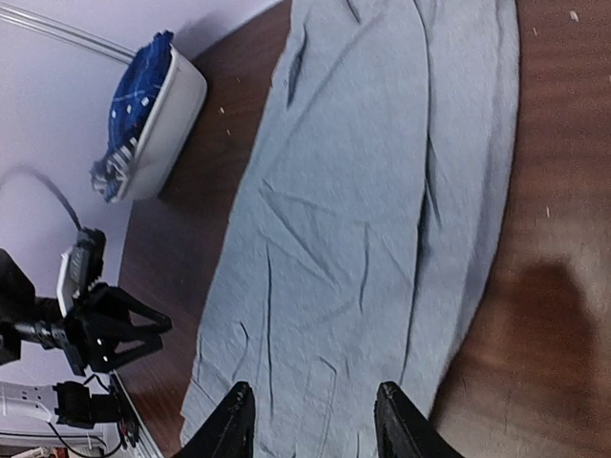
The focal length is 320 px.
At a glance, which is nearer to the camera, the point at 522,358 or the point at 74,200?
the point at 522,358

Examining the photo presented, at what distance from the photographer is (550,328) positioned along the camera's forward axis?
0.12 m

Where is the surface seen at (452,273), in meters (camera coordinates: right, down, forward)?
(0.075, 0.025, 0.160)

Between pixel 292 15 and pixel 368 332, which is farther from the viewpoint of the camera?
pixel 292 15

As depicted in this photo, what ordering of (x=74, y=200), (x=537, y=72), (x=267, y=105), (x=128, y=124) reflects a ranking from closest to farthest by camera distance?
(x=537, y=72) → (x=267, y=105) → (x=128, y=124) → (x=74, y=200)

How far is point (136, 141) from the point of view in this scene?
0.41 meters

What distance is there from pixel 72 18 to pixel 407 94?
2.509ft

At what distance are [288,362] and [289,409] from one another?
1.50 inches

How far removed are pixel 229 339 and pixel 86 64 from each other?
746mm

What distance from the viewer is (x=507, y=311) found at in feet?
0.47

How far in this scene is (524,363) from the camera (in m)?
0.13

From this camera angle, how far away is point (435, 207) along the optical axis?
172mm

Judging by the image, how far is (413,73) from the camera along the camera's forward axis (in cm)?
19.5

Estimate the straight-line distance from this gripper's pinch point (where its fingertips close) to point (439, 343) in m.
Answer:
0.09

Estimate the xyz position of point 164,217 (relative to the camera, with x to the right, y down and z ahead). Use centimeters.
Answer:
(-23.4, -1.6, 48.6)

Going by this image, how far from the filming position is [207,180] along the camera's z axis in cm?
39.7

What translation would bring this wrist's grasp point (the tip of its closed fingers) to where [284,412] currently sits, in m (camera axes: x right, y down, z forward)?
(-0.022, 0.088, 0.128)

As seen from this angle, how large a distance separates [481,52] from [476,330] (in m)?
0.17

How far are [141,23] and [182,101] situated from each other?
11.84 inches

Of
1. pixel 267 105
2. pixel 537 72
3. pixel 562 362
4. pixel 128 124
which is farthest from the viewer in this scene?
pixel 128 124

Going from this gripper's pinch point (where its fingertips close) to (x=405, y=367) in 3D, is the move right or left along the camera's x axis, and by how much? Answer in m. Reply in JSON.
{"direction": "right", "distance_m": 0.051}

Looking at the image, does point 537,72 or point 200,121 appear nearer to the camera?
point 537,72

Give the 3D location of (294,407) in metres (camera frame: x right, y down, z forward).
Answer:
(-0.012, 0.133, 0.214)

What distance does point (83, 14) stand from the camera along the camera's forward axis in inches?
18.57

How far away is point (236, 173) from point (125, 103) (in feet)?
1.11

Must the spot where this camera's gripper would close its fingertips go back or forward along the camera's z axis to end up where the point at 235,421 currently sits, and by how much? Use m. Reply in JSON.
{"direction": "back", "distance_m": 0.020}

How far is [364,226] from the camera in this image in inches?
8.01
